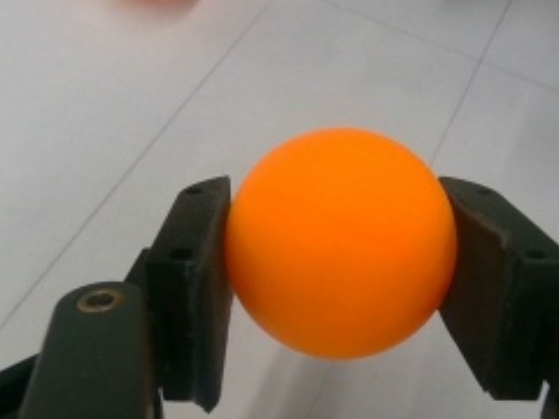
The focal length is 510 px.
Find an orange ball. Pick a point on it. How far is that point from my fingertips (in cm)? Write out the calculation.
Where the fingertips would meet: pixel (322, 241), depth ≈ 10.8 cm
Orange ball: pixel (338, 231), depth ≈ 6.7 cm
Forward = object depth - fingertip depth = 6.7 - 10.8 = -4.1 cm
Right of the fingertips ≈ 0.0 cm
Down from the fingertips ≈ 0.0 cm
Straight-line distance = √(forward² + right² + down²) = √((-4.1)² + 0.0² + 0.0²) = 4.1 cm
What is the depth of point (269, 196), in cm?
7.1
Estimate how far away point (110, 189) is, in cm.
17.2
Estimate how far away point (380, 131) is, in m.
0.191
